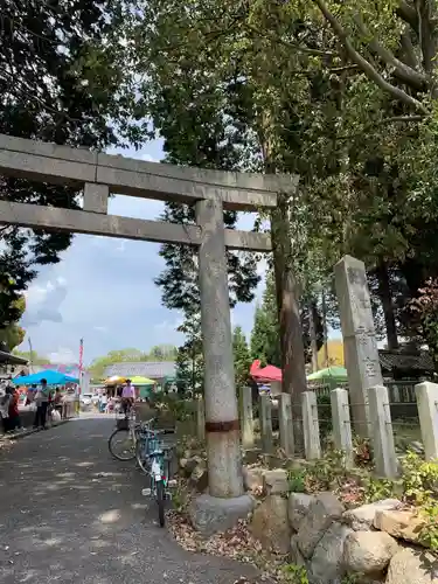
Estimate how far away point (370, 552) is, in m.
3.28
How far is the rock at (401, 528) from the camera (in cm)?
322.9
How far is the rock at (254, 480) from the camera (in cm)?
599.6
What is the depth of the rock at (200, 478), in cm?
642.4
